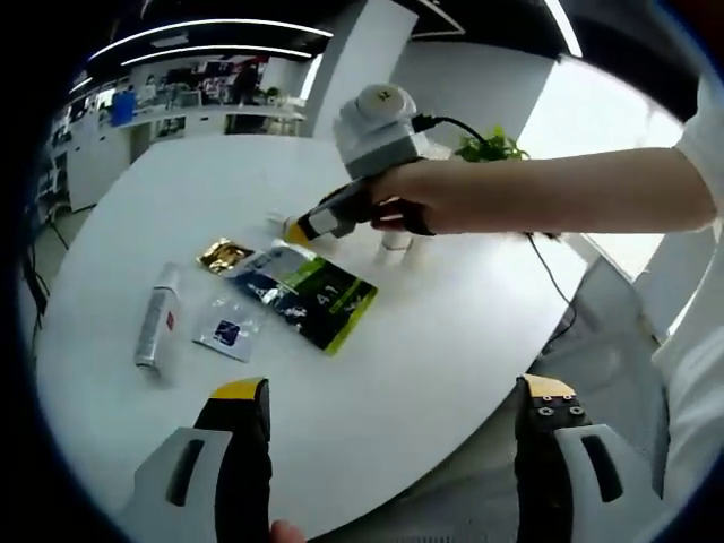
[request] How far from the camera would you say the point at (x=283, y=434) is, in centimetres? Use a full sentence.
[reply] The camera is separated from the point at (x=283, y=434) by 14.0 cm.
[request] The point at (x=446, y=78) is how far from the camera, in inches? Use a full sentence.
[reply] The point at (x=446, y=78) appears at a camera distance of 84.0 in.
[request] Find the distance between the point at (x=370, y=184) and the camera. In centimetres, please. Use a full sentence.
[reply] The point at (x=370, y=184) sits 19.3 cm from the camera.
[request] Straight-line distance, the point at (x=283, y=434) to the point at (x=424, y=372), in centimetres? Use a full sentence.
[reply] The actual distance between the point at (x=283, y=434) and the point at (x=424, y=372) is close to 15.0 cm.
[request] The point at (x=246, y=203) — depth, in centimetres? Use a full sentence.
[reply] The z-distance from the camera to the point at (x=246, y=203) is 35.6 cm.
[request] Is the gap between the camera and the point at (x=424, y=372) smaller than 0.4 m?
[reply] yes
